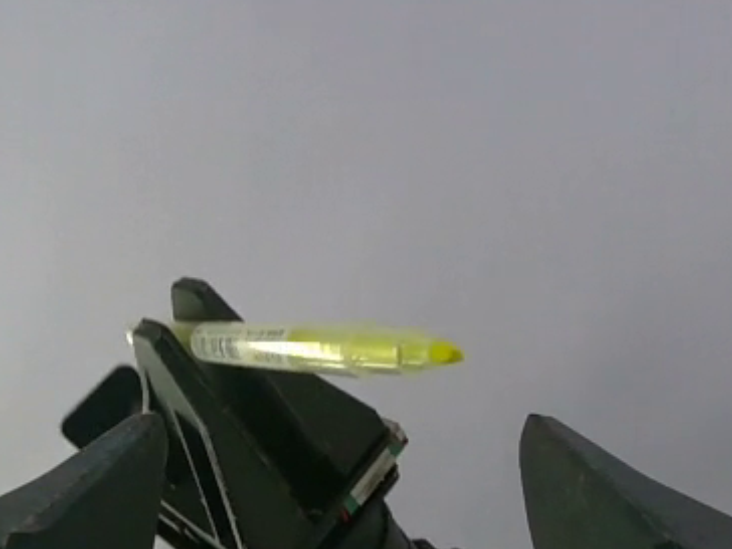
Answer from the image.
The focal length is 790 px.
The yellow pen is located 2.0 cm from the end effector's fingertips.
